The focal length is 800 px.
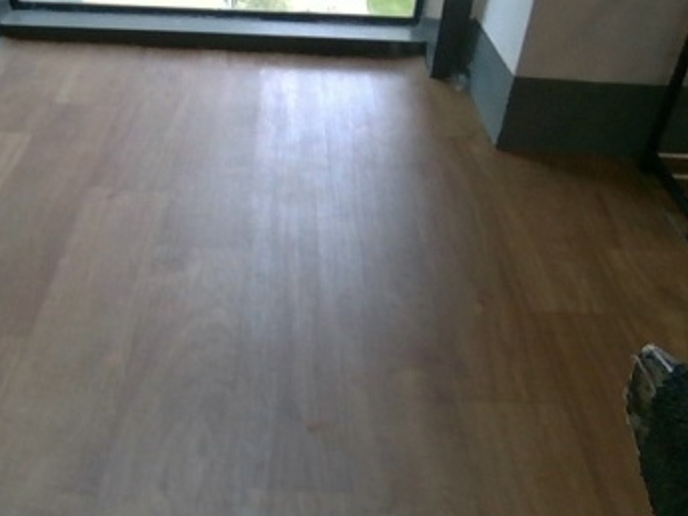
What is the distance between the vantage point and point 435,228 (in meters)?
1.054

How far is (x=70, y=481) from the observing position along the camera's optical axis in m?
0.672

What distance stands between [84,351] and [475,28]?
0.954 m

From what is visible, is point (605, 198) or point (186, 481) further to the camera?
point (605, 198)

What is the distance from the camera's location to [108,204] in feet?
3.348

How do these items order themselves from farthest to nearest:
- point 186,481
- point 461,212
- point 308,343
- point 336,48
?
point 336,48, point 461,212, point 308,343, point 186,481

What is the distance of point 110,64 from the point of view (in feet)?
4.649

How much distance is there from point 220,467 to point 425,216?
0.491 m

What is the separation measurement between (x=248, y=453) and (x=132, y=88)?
81.8 cm

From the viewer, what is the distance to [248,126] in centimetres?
125.2

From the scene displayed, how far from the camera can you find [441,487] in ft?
2.360

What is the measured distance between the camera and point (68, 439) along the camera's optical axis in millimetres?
707

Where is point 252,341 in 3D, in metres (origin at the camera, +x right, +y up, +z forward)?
(-0.097, -0.087, 0.836)

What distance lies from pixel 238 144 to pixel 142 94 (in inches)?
9.66

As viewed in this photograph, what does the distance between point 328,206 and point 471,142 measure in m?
0.319

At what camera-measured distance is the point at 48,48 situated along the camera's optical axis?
1459 mm

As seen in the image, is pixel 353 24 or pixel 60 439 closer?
pixel 60 439

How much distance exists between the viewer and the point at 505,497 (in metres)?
0.721

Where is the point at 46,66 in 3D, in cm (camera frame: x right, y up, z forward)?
(-54.5, 35.2, 138.4)

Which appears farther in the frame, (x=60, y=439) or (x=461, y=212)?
(x=461, y=212)

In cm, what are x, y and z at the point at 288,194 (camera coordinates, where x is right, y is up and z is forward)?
(-7.8, 8.8, 109.1)

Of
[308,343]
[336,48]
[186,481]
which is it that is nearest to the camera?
[186,481]

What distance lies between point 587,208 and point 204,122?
1.908 feet
